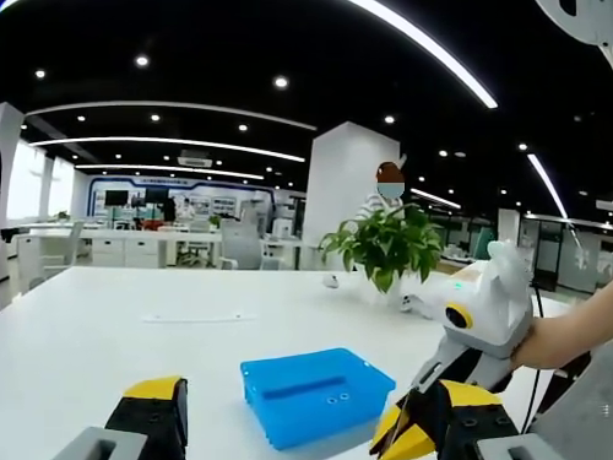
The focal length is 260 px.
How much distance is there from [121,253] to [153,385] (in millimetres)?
2689

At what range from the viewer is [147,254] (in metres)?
2.224

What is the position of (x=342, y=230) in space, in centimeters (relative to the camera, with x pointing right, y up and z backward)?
(12.3, 0.0, -87.9)

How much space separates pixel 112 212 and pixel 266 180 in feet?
11.198

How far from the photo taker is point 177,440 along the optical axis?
2.17 inches

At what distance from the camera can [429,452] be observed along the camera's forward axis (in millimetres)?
126

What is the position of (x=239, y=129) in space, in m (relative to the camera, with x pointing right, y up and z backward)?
(-1.193, 1.822, -4.299)

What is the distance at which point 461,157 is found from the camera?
3.745 metres

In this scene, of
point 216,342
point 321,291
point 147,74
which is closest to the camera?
point 216,342

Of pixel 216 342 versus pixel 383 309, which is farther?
pixel 383 309

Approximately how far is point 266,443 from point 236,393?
0.103 m

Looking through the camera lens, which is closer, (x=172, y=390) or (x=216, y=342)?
(x=172, y=390)

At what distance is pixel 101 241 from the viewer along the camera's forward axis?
6.554ft

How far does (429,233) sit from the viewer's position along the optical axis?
76.1 cm

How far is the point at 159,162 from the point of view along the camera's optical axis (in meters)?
4.663

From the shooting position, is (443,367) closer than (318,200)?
Yes

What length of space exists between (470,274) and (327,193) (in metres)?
3.382

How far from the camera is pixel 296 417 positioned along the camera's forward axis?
0.200m

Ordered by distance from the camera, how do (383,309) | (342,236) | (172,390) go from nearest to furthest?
(172,390) → (383,309) → (342,236)

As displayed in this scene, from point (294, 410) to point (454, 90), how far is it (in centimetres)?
314.4

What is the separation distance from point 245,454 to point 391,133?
4.120 meters

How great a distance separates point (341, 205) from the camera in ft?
10.582

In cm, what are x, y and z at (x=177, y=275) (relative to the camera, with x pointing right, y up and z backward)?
(-51.1, -16.7, -91.9)
